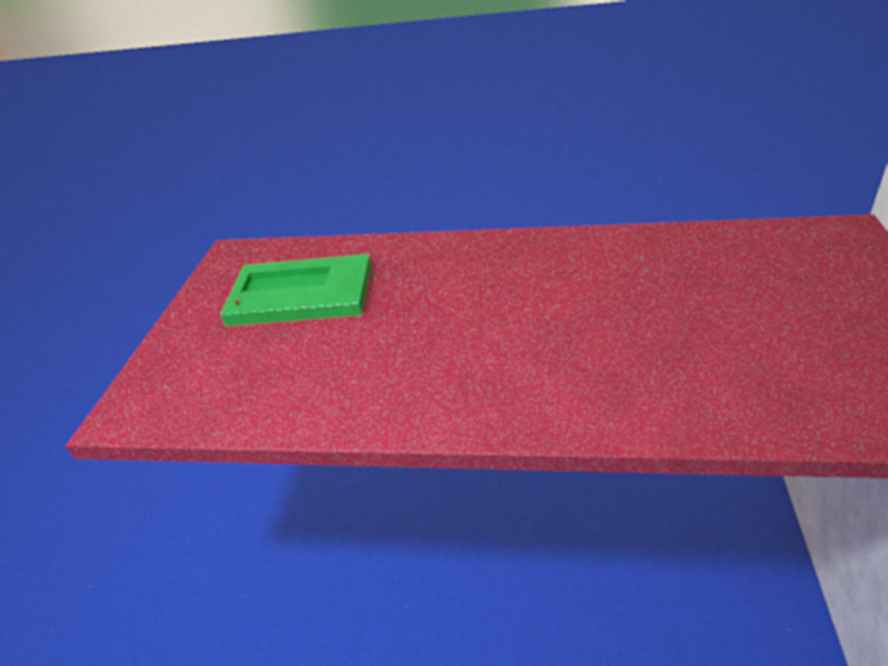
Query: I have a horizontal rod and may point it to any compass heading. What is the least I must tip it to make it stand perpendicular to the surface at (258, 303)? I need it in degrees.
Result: 90
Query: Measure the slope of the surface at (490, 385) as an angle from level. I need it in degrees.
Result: 0
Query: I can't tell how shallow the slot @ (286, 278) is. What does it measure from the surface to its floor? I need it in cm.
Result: 1.3
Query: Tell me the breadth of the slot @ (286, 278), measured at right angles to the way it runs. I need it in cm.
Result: 5.4
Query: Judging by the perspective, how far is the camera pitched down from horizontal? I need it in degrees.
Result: 39
